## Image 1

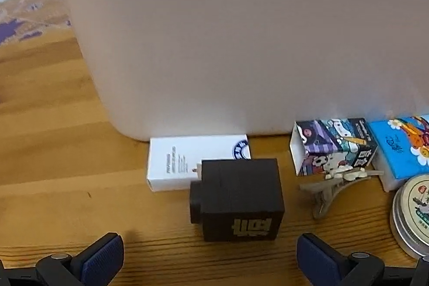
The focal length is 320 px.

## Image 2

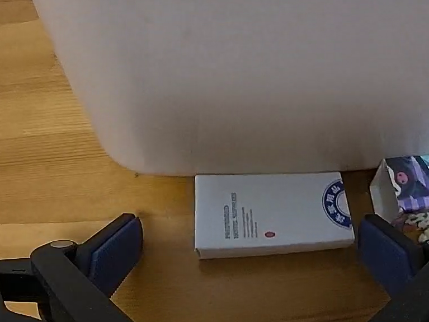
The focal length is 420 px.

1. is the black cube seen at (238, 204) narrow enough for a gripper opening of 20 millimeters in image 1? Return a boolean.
false
